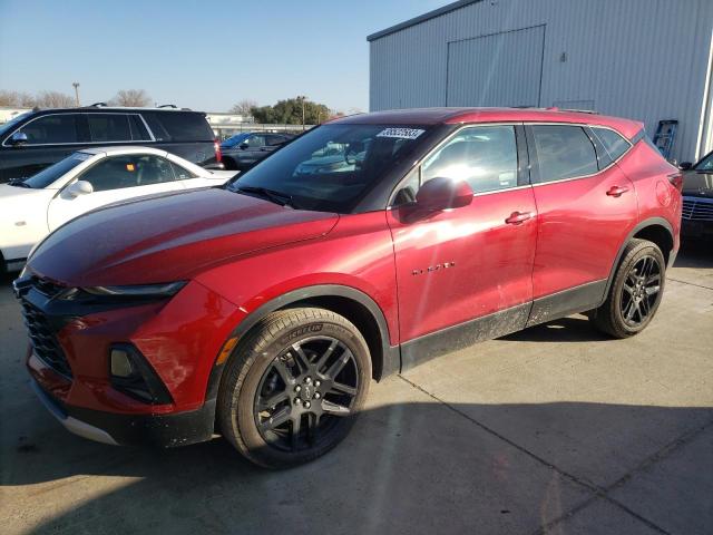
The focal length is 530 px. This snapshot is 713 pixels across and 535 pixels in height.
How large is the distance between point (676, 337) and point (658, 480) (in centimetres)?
220

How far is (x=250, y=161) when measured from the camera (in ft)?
52.4

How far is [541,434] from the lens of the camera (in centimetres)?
299

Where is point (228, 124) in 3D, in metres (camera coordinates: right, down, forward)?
(-11.63, -13.06, 48.00)

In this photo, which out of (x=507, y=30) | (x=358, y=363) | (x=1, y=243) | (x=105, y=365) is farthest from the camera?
(x=507, y=30)

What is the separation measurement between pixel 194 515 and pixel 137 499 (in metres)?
0.31

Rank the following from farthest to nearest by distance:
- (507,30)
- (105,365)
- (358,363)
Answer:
(507,30) > (358,363) > (105,365)

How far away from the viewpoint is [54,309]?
228cm

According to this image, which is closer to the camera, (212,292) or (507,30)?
(212,292)

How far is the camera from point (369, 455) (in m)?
2.79

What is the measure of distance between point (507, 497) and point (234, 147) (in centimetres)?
1734

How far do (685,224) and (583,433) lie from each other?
521 centimetres

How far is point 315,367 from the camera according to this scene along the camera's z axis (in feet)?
8.61

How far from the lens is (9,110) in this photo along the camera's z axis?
42.7m

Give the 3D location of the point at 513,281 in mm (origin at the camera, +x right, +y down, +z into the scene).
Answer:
(998, 89, 3355)

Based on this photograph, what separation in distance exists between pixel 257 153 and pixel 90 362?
50.7 feet

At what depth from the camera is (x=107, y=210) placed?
3.29 metres

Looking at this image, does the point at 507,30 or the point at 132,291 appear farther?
the point at 507,30

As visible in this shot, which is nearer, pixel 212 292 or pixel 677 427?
pixel 212 292

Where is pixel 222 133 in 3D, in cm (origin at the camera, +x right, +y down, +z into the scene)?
(-1088, -1088, 4266)

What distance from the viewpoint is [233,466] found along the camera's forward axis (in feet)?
8.87

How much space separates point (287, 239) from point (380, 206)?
0.58 meters

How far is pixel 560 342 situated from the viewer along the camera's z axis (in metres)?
4.26
